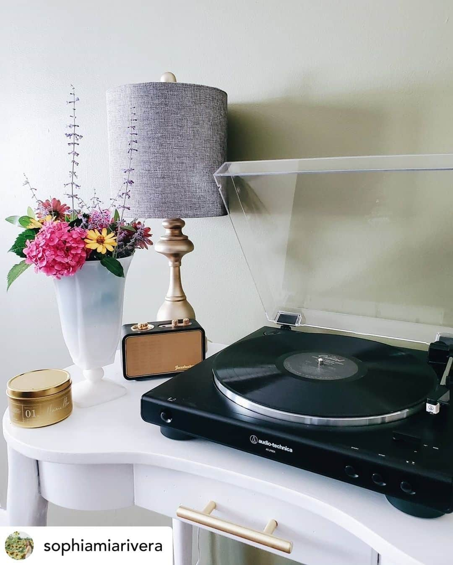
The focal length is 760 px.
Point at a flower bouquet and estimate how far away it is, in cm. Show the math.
Pixel: (83, 263)
Opposite edges: (71, 87), (92, 403)
Size in the image = √((92 - 71)² + (403 - 87)²) = 317 px
Actual size ≈ 45.8 cm
Distance = focal length × actual size / size in the image = 760 × 45.8 / 317 = 109.8 cm
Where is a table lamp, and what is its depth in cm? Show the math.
Pixel: (170, 163)
Opposite edges: (165, 74), (180, 318)
Size in the image = √((180 - 165)² + (318 - 74)²) = 244 px
Actual size ≈ 38.5 cm
Distance = focal length × actual size / size in the image = 760 × 38.5 / 244 = 119.9 cm
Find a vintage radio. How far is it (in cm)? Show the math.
Pixel: (160, 349)
Opposite edges: (121, 356), (204, 338)
Size in the image = √((204 - 121)² + (356 - 338)²) = 85 px
Actual size ≈ 13.2 cm
Distance = focal length × actual size / size in the image = 760 × 13.2 / 85 = 118.0 cm
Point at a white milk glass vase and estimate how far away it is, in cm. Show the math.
Pixel: (92, 328)
Opposite edges: (92, 261), (92, 406)
Size in the image = 406 - 261 = 145 px
Actual size ≈ 21.1 cm
Distance = focal length × actual size / size in the image = 760 × 21.1 / 145 = 110.6 cm
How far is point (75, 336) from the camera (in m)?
1.10
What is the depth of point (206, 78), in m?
1.36
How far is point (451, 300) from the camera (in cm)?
110.4
